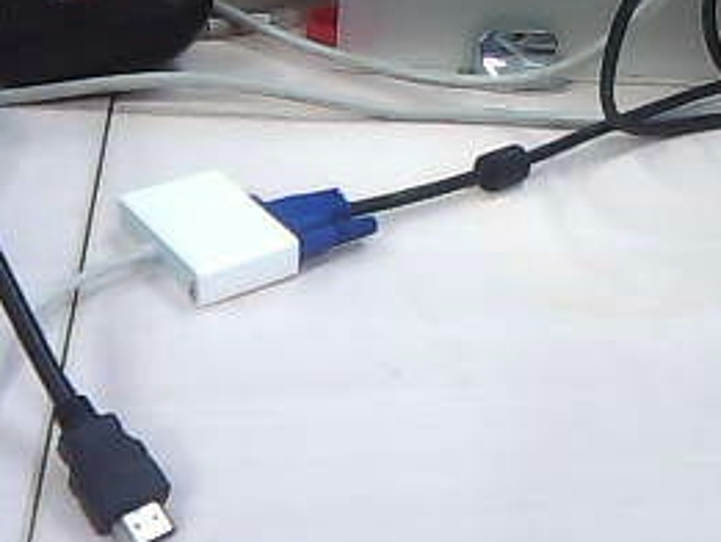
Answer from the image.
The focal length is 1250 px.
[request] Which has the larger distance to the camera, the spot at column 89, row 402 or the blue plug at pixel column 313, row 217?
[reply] Farther: the blue plug at pixel column 313, row 217
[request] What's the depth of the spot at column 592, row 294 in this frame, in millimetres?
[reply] The camera is 453 mm from the spot at column 592, row 294.
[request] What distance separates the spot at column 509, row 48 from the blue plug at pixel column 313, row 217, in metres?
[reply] Looks like 0.183 m.
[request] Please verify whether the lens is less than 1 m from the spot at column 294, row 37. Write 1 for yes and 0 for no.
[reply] 1
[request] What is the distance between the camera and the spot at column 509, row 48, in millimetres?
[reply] Around 594 mm.
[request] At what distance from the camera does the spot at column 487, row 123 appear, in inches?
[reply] The depth is 22.2 in.
